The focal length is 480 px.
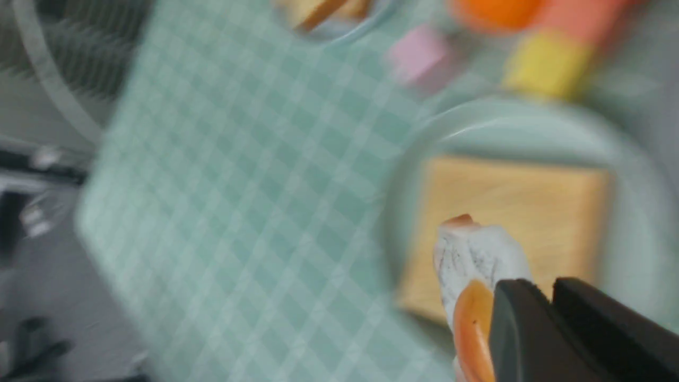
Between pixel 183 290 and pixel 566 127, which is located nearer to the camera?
pixel 566 127

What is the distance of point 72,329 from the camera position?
2.070 meters

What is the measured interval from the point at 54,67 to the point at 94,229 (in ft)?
1.041

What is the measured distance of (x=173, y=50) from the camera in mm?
655

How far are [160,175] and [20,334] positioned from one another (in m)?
2.305

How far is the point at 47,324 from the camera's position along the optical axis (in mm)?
2240

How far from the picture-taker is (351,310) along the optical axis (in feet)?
1.319

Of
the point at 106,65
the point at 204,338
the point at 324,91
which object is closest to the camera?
the point at 324,91

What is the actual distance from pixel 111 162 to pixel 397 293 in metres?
0.555

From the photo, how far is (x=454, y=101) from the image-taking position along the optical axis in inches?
14.47

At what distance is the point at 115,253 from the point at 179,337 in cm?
19.7

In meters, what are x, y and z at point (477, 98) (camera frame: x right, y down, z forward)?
(0.094, -0.075, 0.355)

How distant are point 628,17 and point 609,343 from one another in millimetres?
283

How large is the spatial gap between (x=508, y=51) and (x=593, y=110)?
7.6 centimetres

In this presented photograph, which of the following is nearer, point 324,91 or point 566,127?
point 566,127

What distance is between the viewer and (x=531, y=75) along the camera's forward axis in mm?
298

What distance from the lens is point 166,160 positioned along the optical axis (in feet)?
2.057

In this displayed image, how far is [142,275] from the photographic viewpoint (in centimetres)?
62.6

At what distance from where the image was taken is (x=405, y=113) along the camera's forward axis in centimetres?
39.7

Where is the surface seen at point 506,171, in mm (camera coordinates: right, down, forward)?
(101, -18, 310)

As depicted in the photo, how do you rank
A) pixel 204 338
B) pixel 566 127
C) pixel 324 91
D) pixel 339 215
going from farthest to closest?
1. pixel 204 338
2. pixel 324 91
3. pixel 339 215
4. pixel 566 127

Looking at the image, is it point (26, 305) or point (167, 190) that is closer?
point (167, 190)

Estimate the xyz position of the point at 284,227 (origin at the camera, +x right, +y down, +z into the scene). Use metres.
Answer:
(-0.064, 0.027, 0.469)
